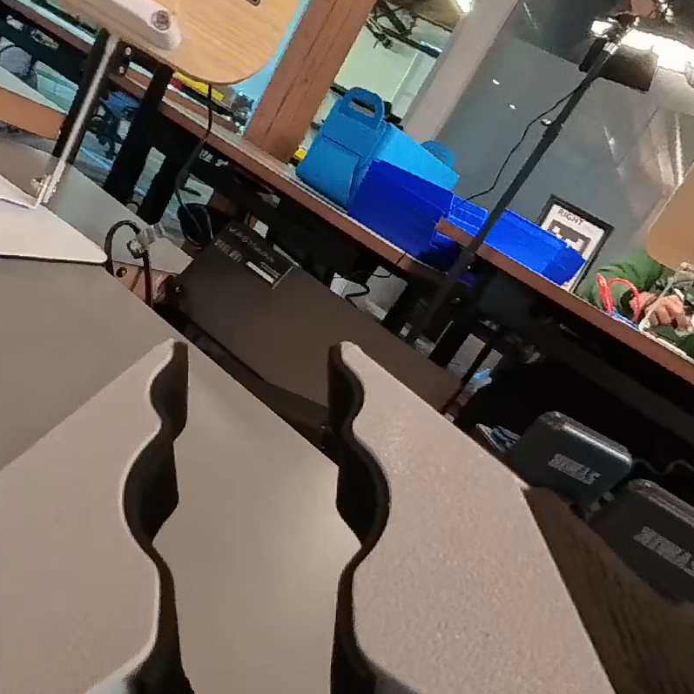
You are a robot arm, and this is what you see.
**Which one is closer to the lens, the point at (692,571) or the point at (264,216), in this image? Answer in a sentence.**
Between the point at (692,571) and the point at (264,216), the one that comes first in depth is the point at (692,571).

**is the point at (120,443) closer than 0.05m to the camera**
No

**Can you tell how far the point at (435,54) is from the camera? Answer in a sentence.**
Measured from the camera, the point at (435,54) is 4.299m away.

**what depth is the point at (643,647) at
Answer in a sentence.**
The point at (643,647) appears at a camera distance of 0.075m.

**Guess how far the point at (630,677) is from the lens. Answer in a sentence.**
In camera coordinates, the point at (630,677) has a depth of 0.071m.

**How far does the camera sit from the point at (93,215)? Answer in a sentence.**
The camera is separated from the point at (93,215) by 0.629m.

**dist the point at (120,443) to the point at (692,571)? Answer in a sentence.**
From the point at (120,443) to the point at (692,571) it is 0.394m.

**Please determine how far apart the point at (435,54) and the point at (643,647) are. Answer in a sentence.**
As the crow flies, the point at (435,54) to the point at (643,647) is 4.563m.

